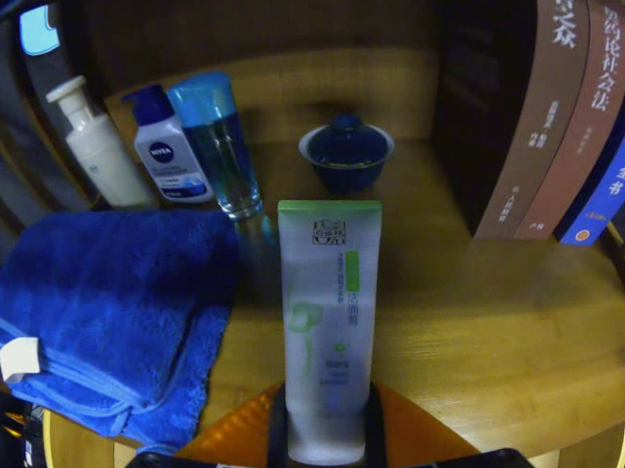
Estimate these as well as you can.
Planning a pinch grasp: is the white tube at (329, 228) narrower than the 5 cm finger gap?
Yes.

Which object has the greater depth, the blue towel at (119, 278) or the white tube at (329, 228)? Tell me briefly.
I'd go with the blue towel.

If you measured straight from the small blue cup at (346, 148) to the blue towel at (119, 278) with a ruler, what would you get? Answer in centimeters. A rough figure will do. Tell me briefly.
About 18 cm apart.

